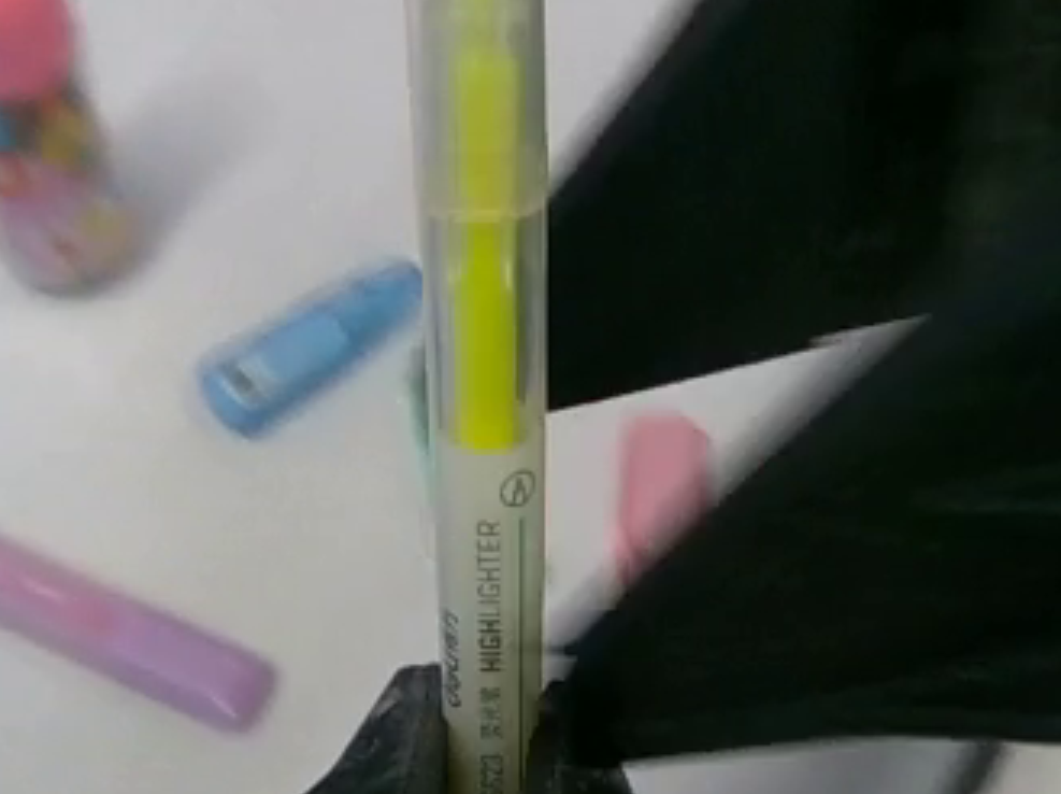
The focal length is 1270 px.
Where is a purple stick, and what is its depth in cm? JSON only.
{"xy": [79, 621], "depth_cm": 36.2}
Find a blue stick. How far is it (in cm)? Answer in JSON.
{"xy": [304, 343], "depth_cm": 40.4}
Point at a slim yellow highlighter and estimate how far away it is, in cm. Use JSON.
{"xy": [475, 269], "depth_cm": 9.4}
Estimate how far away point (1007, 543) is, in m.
0.097
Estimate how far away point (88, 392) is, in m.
0.401
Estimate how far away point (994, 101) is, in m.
0.143
